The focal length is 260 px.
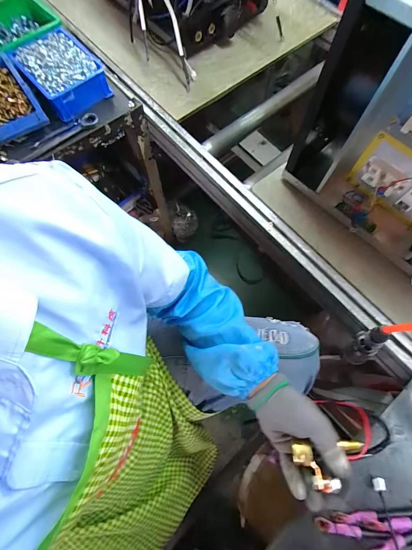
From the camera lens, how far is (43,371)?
0.702 feet

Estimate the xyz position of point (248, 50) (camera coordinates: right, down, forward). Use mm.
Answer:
(124, -643, 744)

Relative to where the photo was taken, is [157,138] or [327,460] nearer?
[327,460]

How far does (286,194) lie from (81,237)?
0.501m

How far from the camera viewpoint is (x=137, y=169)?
1002mm

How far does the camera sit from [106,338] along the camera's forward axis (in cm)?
27.1

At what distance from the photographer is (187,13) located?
68.2cm

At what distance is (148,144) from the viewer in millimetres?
751

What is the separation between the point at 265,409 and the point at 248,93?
1.002m

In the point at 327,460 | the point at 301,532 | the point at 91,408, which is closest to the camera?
the point at 91,408

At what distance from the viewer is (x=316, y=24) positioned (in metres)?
0.817

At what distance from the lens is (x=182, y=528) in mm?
794

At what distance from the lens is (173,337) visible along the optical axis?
541mm

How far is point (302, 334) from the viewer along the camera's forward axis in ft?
1.466

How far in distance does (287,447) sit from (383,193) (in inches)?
17.91

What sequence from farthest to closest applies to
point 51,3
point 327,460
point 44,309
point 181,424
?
point 51,3
point 181,424
point 327,460
point 44,309

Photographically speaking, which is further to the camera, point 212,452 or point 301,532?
point 212,452

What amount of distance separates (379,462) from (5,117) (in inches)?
37.70

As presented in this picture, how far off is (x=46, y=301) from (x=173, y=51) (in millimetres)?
824

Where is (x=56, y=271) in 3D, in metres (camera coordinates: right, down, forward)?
(-0.119, -0.003, 0.216)

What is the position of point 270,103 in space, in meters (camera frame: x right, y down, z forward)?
(0.167, -0.444, 0.673)

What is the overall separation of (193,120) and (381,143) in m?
0.716

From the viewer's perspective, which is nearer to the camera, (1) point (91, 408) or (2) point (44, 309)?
(2) point (44, 309)
